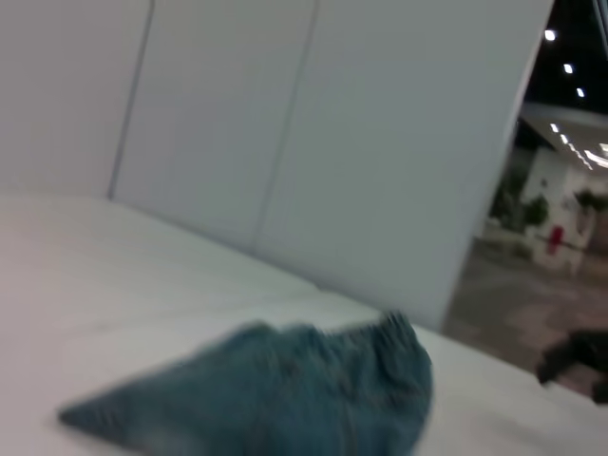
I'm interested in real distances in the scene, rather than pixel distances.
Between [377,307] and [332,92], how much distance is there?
39.1cm

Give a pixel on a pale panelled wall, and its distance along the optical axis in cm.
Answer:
(286,143), 108.8 cm

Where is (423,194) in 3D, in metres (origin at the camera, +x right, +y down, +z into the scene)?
(0.209, -0.061, 0.962)

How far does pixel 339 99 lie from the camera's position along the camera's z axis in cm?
103.5

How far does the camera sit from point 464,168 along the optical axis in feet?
3.05

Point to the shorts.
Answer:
[286, 395]

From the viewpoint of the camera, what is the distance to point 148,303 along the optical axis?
0.68 meters

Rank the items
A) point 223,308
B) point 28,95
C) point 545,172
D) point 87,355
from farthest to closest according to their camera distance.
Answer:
1. point 545,172
2. point 28,95
3. point 223,308
4. point 87,355

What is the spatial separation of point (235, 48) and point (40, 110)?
386 millimetres

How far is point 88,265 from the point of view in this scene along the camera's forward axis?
2.500 feet

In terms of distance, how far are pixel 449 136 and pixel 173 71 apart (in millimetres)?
598

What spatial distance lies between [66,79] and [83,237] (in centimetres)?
39.0

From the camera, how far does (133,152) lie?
126.6cm

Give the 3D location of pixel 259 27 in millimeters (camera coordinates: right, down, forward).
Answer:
(-72, -391, 1114)

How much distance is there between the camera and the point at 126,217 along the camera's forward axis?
1110mm

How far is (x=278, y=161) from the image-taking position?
3.595 ft

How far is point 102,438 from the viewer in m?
0.40

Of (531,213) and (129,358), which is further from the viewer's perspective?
(531,213)

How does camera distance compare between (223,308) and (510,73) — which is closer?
(223,308)
